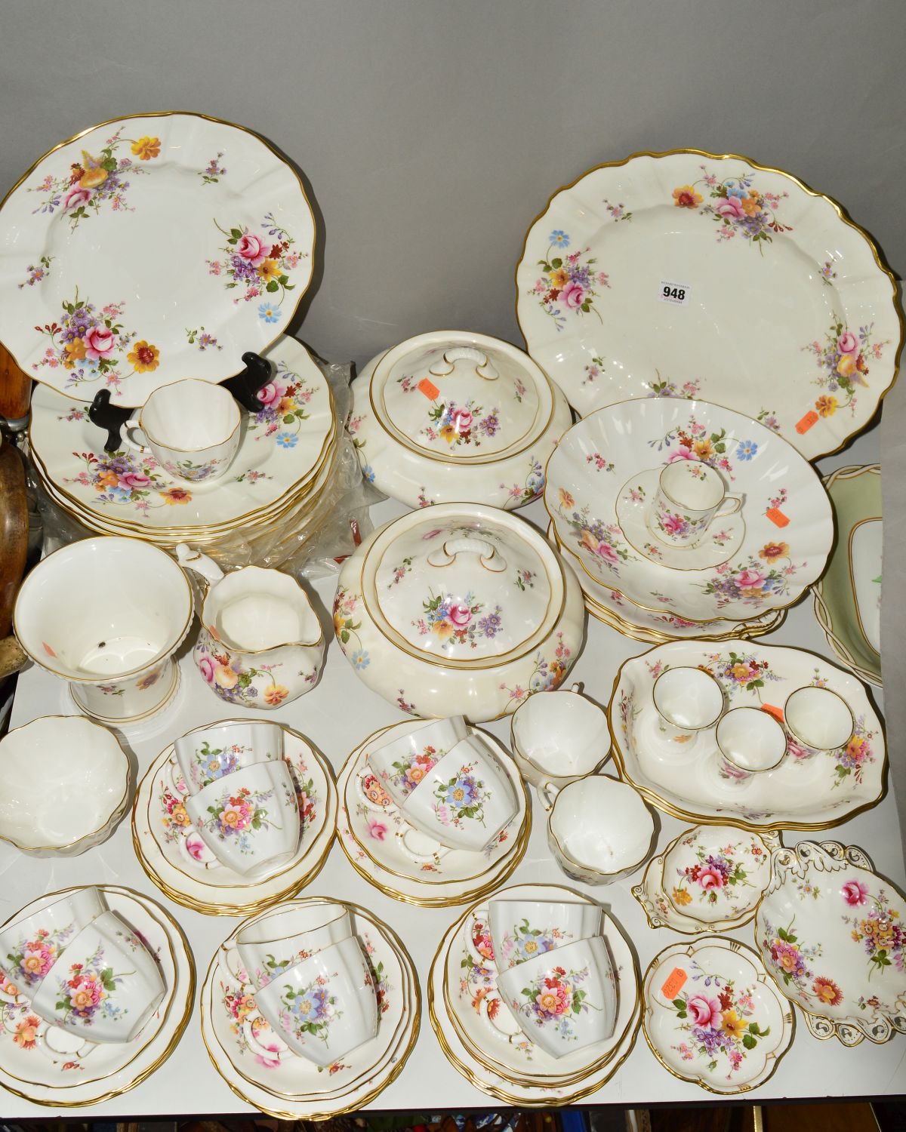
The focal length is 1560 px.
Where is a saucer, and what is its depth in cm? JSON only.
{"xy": [299, 1075], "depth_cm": 119.0}
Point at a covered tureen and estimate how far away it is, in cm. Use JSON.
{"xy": [457, 613], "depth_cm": 129.2}
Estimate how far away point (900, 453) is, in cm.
130.2
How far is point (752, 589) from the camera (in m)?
1.341
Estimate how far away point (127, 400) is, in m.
1.348
